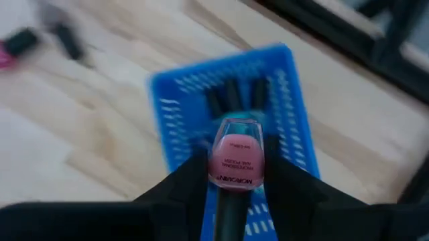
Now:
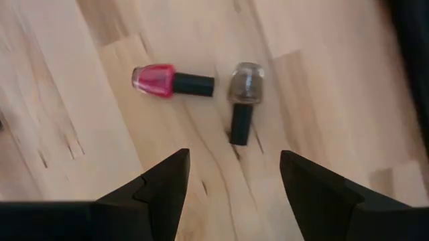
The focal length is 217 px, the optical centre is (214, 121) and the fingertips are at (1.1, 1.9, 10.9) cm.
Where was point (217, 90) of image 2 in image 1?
[41, 34]
